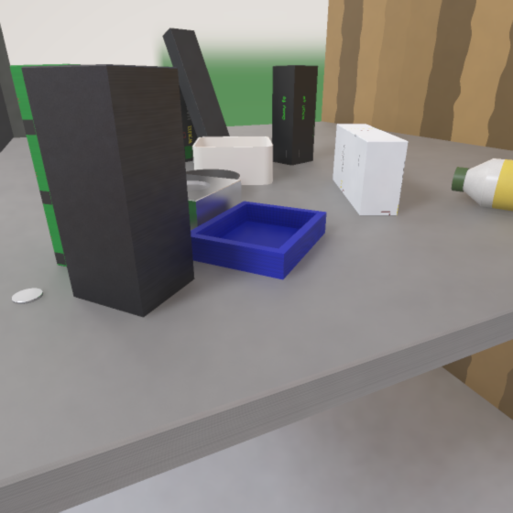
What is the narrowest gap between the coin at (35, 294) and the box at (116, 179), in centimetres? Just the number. 2.4
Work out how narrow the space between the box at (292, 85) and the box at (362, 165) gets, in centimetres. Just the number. 12.6
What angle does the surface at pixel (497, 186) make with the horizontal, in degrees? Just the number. 83
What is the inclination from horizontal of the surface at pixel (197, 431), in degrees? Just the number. 90
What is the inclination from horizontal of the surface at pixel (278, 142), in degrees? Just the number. 90
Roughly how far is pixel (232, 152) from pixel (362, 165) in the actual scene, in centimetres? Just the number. 20.6
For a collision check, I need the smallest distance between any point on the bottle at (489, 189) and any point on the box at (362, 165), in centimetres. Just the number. 8.0
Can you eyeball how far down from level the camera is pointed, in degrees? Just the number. 24
